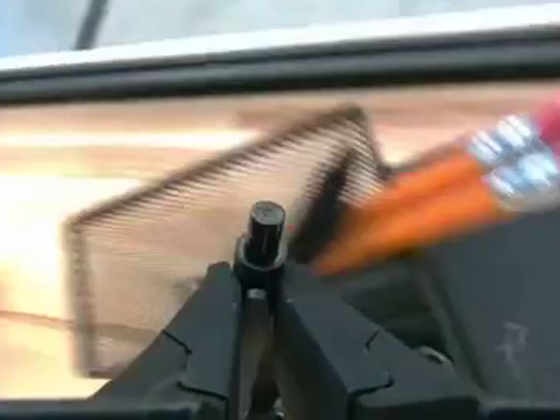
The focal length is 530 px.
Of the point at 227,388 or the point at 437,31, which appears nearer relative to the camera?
the point at 227,388

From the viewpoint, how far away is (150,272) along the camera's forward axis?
26.9 cm

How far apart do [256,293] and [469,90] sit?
200mm

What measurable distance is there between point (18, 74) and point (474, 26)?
278 millimetres

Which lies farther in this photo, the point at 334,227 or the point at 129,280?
the point at 129,280

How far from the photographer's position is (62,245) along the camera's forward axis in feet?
0.95

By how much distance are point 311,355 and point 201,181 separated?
21.1cm

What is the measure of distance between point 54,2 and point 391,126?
1766 millimetres

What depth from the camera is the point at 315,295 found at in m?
0.09

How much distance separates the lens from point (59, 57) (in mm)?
335

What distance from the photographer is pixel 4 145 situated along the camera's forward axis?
1.087 ft

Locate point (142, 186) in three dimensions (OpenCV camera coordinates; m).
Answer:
(-0.077, -0.013, 0.289)

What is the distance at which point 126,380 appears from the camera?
0.198 ft

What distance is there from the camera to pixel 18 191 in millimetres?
314

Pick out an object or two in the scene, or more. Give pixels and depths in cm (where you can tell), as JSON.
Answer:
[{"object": "thin dark pen", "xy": [264, 230], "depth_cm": 9.3}, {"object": "black mesh organizer", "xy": [233, 222]}]

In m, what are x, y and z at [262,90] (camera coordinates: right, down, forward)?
(-0.010, -0.066, 0.290)

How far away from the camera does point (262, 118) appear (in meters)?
0.28

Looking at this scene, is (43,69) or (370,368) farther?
(43,69)
